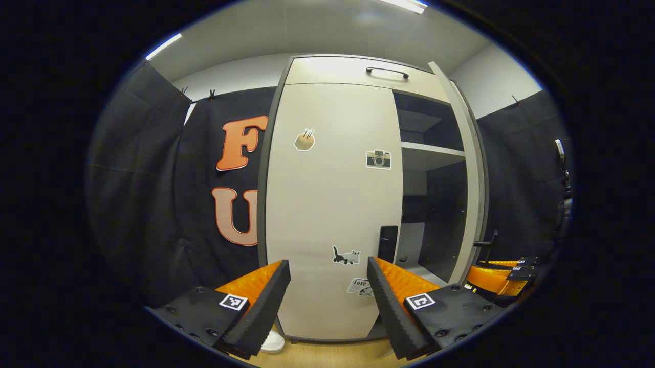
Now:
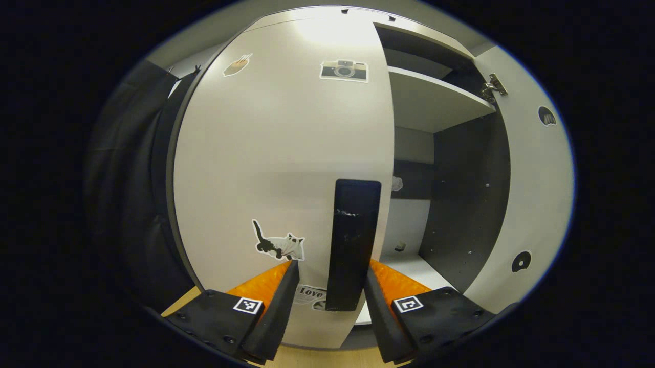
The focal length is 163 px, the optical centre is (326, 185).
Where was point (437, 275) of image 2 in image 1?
[435, 276]
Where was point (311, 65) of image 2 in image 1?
[359, 153]
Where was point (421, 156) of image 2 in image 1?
[417, 190]
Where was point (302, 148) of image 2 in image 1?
[360, 209]
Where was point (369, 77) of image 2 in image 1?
[392, 164]
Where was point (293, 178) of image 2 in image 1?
[356, 223]
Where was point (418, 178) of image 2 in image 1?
[417, 209]
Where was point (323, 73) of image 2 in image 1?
[368, 163]
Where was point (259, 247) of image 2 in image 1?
[334, 260]
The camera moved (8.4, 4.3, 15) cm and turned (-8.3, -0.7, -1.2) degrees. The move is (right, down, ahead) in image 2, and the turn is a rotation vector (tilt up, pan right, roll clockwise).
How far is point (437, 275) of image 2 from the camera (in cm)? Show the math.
Match in image 1: (435, 276)
Lens distortion: too large to triangulate
Estimated depth ~ 30.1 cm
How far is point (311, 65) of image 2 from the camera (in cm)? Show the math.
Match in image 1: (359, 153)
Lens distortion: too large to triangulate
Estimated depth ~ 13.3 cm
